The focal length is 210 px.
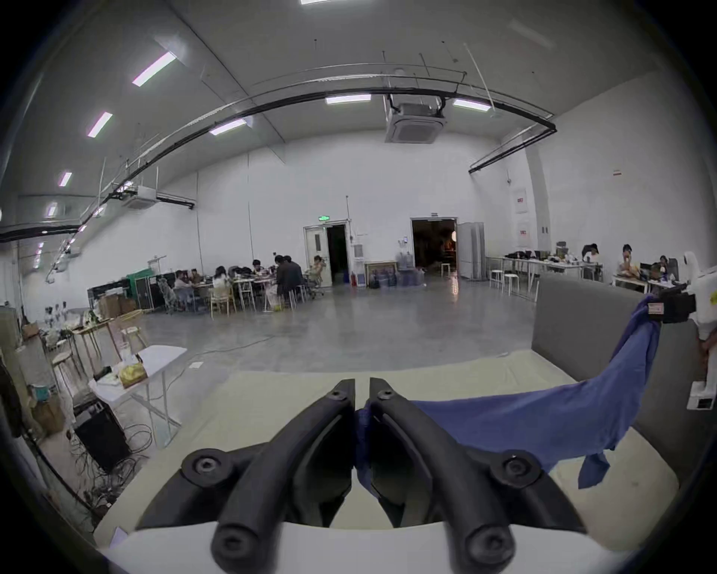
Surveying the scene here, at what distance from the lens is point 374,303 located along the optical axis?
4.669 meters

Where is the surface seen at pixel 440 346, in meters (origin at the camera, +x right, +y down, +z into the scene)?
(1.001, 0.722, 2.427)

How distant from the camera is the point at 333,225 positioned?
21.688 ft

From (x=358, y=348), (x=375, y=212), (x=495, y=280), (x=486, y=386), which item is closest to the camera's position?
(x=486, y=386)

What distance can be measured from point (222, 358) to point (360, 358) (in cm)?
185.0

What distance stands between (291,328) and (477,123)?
27.077ft

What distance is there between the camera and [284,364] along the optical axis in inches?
88.31

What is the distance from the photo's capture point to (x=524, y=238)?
598.7cm

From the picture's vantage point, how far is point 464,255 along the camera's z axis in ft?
20.547

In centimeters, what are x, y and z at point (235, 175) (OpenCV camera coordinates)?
(-450.4, -410.1, 624.2)

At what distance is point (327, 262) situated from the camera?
6910 mm

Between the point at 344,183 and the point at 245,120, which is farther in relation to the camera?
the point at 344,183

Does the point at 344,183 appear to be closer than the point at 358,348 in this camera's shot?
No

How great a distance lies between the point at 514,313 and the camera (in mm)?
3035

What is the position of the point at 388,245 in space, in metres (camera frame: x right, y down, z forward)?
(0.969, -1.361, 6.729)

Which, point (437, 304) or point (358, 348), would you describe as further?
point (437, 304)

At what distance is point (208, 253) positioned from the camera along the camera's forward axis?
22.062 feet

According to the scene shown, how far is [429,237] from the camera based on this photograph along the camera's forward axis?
7022mm

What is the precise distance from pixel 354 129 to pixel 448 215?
169.98 inches

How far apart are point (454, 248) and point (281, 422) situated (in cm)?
767.8

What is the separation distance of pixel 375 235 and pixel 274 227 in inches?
133.23

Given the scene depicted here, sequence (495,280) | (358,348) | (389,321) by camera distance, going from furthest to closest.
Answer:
(495,280), (389,321), (358,348)

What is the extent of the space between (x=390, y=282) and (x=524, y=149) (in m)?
6.775
